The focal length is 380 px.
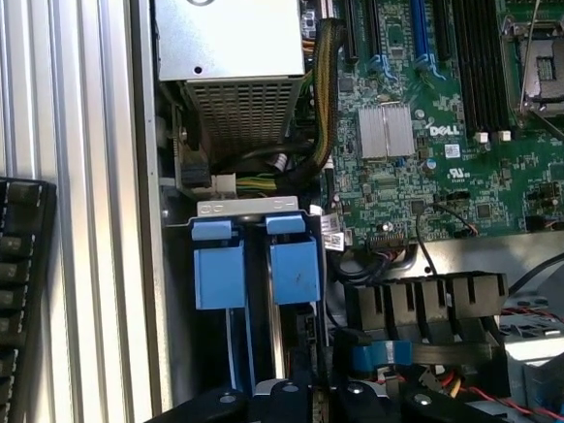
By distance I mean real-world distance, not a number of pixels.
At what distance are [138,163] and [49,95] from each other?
0.092 m

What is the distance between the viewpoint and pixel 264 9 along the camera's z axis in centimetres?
16.4

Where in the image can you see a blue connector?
[374,355]

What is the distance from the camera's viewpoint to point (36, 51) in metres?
0.318

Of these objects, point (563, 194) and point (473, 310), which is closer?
point (473, 310)

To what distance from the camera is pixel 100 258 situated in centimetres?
31.3

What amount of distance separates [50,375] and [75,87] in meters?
0.236

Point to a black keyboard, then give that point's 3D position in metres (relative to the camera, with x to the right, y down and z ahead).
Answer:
[9,294], at (-0.194, 0.059, 0.269)

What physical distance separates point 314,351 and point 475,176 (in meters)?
0.228

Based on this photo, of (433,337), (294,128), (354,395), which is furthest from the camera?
(294,128)

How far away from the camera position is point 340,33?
23.8cm

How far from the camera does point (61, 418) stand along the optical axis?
0.302 meters

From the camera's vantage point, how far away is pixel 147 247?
31.9cm

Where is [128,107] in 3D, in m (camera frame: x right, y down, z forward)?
(-0.130, -0.088, 0.323)

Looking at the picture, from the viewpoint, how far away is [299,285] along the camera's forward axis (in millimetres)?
166

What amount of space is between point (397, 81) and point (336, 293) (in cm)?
18.3

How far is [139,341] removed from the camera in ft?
1.029

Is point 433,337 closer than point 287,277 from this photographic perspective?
No

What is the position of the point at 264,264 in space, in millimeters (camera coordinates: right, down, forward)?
(-9, 26, 187)
